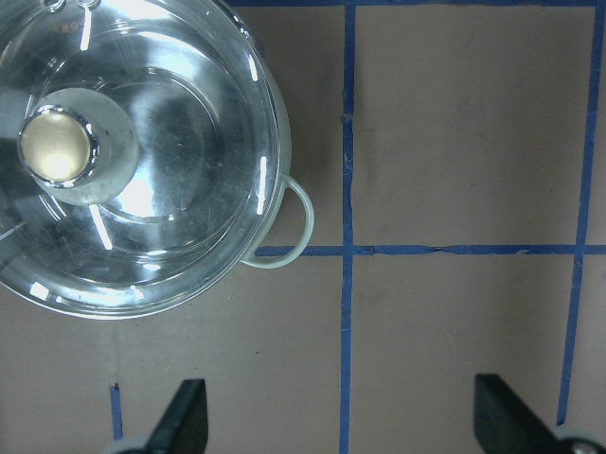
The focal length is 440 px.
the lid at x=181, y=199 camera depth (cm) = 38.1
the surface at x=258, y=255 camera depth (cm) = 44.2
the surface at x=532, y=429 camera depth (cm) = 11.1
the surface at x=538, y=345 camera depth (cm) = 46.0
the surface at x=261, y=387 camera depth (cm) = 46.5
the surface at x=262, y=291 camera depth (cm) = 44.9
